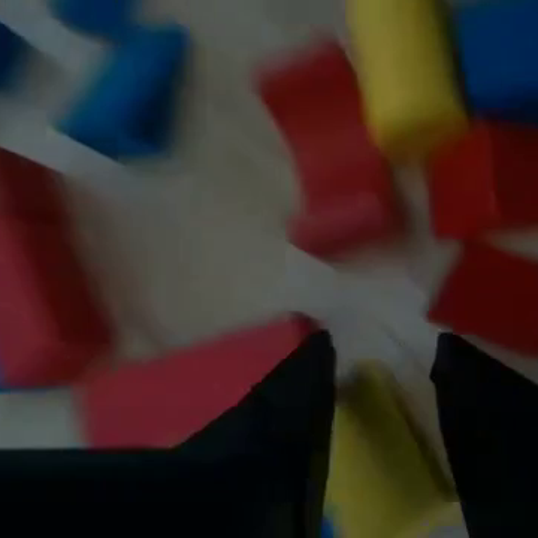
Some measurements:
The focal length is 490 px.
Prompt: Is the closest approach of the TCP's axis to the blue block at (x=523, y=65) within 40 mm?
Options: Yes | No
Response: No

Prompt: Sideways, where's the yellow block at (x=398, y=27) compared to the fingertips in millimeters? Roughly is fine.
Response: 8 mm to the right

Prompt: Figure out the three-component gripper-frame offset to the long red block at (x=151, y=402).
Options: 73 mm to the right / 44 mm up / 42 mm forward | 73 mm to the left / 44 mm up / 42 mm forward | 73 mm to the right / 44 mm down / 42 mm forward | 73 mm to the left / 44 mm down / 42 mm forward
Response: 73 mm to the left / 44 mm down / 42 mm forward

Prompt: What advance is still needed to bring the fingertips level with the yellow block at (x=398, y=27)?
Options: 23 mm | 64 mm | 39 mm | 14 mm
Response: 64 mm

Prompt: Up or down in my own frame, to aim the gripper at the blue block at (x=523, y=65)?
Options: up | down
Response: up

